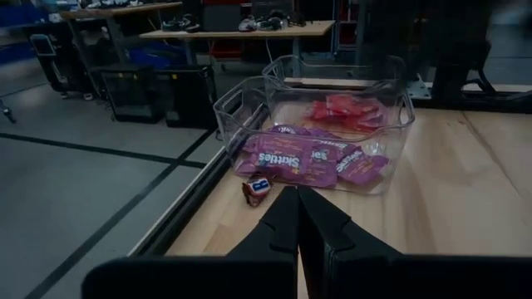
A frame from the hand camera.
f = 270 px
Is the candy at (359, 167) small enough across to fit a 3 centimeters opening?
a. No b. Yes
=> a
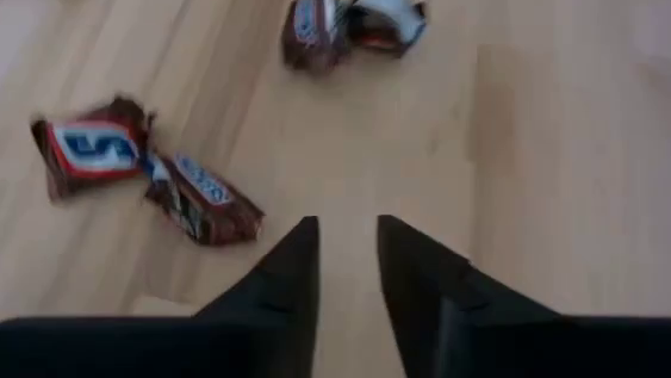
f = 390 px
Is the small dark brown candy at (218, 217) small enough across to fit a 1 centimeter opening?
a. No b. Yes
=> a
